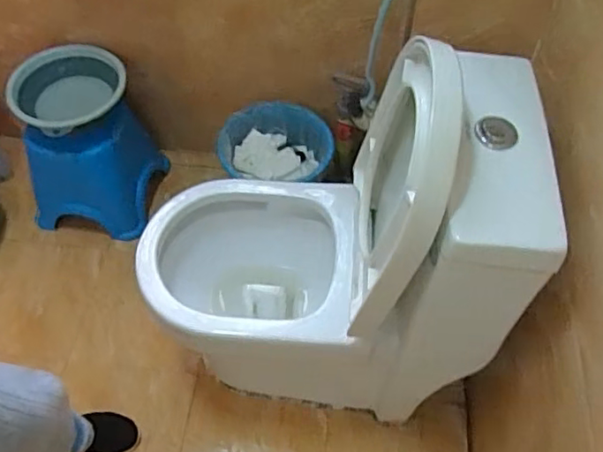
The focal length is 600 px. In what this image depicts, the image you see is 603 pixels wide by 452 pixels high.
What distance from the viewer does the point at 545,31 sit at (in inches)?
40.01

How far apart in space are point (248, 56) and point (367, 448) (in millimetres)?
951

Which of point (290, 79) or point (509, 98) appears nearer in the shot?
point (509, 98)

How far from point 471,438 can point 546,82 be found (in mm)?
748

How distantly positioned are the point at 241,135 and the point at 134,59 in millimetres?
343

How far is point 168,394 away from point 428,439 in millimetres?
588

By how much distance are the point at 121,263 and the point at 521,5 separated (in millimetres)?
1152

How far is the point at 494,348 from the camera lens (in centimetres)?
92.6

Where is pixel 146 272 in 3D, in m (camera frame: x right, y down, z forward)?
(-0.271, 0.081, 1.049)

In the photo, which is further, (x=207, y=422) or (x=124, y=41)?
(x=124, y=41)

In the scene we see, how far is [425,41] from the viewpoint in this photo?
78.6 cm

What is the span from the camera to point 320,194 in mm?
1180

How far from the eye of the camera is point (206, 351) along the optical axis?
4.725ft

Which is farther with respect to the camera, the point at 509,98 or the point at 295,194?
the point at 295,194

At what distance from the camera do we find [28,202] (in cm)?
177.9

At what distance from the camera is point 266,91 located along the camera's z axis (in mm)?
1528

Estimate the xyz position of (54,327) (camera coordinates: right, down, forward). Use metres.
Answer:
(-0.601, 0.248, 1.460)

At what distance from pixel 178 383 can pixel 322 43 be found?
851 mm

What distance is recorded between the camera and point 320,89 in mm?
1471

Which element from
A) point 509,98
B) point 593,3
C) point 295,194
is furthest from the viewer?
point 295,194

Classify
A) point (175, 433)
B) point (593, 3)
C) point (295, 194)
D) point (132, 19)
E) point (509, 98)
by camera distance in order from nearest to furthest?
point (509, 98)
point (593, 3)
point (295, 194)
point (175, 433)
point (132, 19)

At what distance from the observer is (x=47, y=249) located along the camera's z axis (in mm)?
1605

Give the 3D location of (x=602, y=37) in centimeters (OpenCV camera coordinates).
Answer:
(49.3, -30.9, 96.5)
